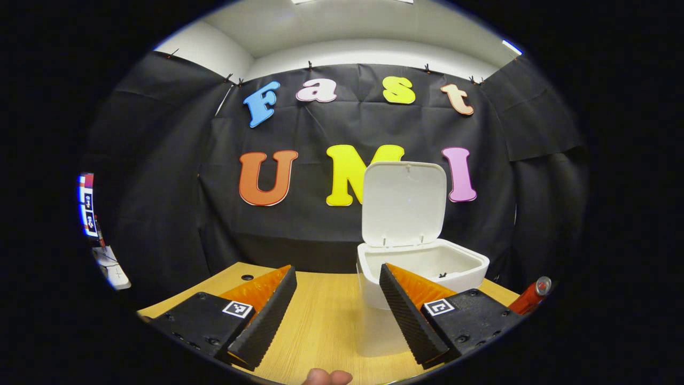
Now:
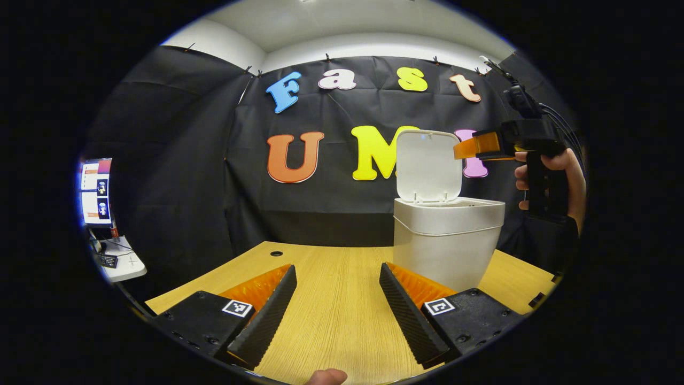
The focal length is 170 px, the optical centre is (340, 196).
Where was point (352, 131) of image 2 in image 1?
[328, 151]
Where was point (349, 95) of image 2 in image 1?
[327, 109]
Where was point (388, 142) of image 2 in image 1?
[365, 164]
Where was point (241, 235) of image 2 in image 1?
[215, 255]
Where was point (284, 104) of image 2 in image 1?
[259, 118]
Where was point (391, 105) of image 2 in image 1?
[373, 119]
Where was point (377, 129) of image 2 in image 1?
[354, 149]
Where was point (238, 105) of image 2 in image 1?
[215, 117]
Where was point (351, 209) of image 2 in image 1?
[323, 237]
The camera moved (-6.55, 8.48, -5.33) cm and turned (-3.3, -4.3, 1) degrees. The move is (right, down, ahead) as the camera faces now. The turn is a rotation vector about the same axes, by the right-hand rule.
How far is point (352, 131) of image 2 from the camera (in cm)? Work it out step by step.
Same point in image 1: (328, 151)
Lens distortion: too large to triangulate
Depth by eye ≈ 79.3 cm
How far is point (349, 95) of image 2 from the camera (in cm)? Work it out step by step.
Same point in image 1: (327, 109)
Lens distortion: too large to triangulate
Depth by eye ≈ 80.4 cm
